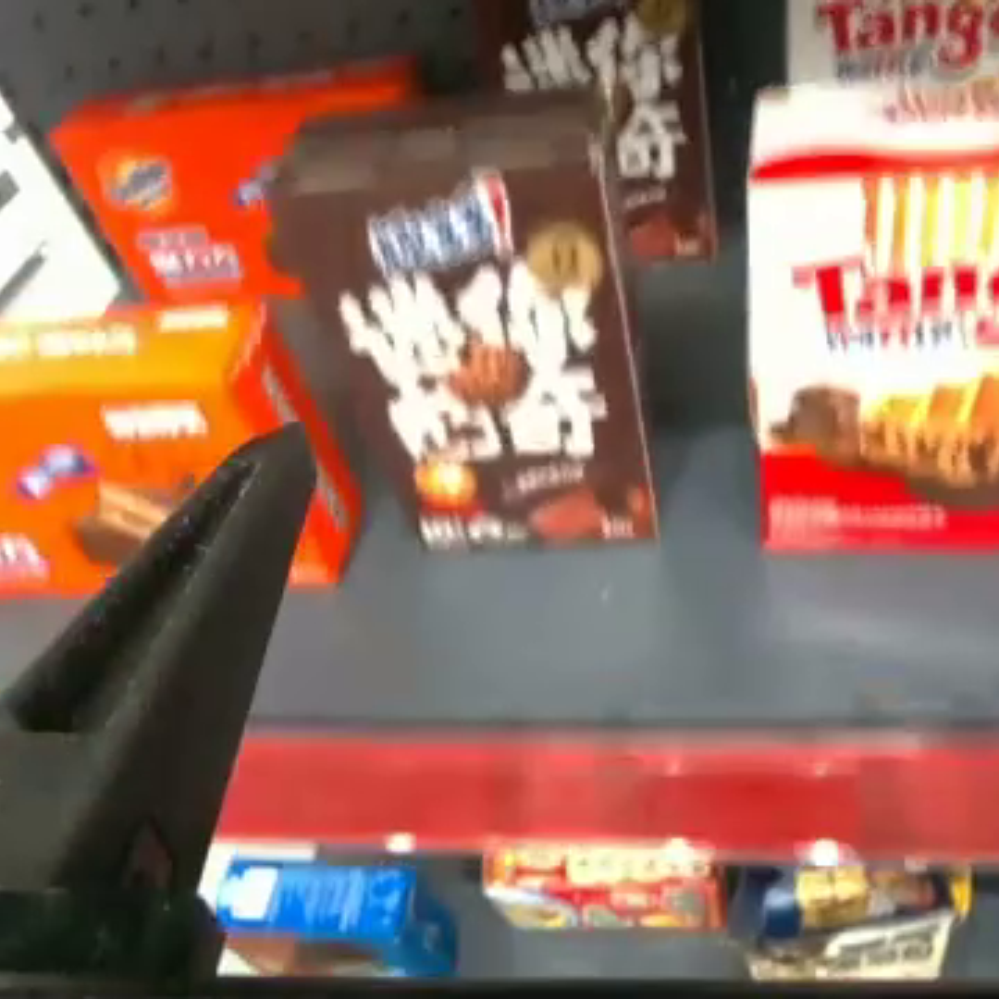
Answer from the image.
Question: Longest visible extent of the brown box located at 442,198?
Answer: It's 0.142 meters long.

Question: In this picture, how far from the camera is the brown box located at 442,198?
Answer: About 0.235 meters.

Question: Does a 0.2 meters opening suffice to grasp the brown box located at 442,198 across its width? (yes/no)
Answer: Yes

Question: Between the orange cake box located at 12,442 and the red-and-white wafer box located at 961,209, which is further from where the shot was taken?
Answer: That's the orange cake box.

